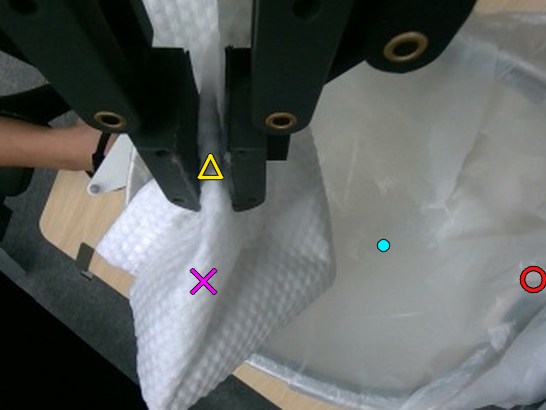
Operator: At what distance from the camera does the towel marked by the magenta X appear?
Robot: about 11.0 cm
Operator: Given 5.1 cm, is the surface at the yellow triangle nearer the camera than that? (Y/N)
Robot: N
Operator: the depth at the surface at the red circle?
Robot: about 16.4 cm
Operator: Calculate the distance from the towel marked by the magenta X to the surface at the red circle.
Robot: about 14.3 cm
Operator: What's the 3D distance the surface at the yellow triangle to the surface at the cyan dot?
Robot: about 20.7 cm
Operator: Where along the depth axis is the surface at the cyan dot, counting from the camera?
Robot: about 27.6 cm
